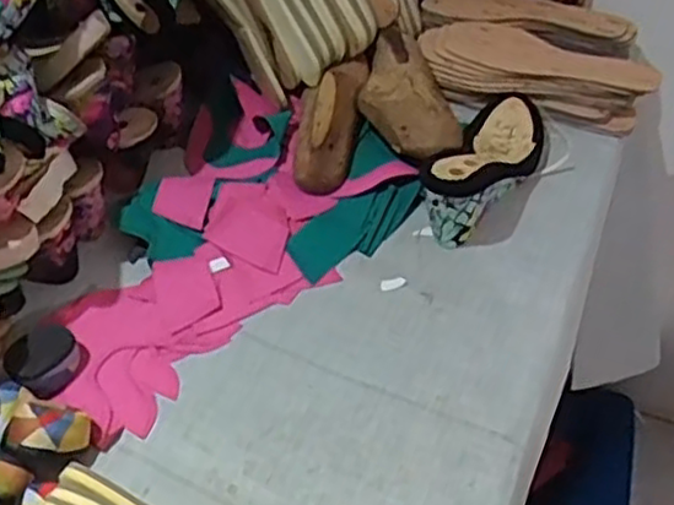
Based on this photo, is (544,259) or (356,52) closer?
(544,259)

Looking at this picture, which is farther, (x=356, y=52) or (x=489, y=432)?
(x=356, y=52)

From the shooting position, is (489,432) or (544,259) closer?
(489,432)

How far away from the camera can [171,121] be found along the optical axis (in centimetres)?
86.8

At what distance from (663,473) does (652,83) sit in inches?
34.86

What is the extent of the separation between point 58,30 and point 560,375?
547 mm

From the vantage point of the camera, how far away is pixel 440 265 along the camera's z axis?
0.772 meters

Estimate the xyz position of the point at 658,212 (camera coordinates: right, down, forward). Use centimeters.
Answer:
(45.5, -5.6, 115.9)

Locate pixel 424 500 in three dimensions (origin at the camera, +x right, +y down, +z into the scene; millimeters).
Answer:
(66, 188, 607)

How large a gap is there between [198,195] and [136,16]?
0.627 ft

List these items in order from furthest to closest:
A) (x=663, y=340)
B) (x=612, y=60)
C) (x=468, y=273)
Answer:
(x=663, y=340)
(x=612, y=60)
(x=468, y=273)

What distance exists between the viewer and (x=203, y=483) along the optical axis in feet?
2.042

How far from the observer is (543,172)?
2.748 feet

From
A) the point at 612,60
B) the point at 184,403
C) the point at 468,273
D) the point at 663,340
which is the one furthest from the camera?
the point at 663,340

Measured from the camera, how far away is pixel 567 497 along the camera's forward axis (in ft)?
4.346

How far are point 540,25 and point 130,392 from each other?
61.0 centimetres

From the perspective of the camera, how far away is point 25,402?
0.619m

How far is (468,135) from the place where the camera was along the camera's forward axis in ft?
2.751

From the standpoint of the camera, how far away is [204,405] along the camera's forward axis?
675 millimetres

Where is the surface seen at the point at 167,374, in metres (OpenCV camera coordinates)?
(-0.149, 0.107, 0.695)

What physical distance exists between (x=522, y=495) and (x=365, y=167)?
424 millimetres

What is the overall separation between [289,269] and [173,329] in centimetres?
12.5

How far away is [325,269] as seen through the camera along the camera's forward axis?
2.535 feet
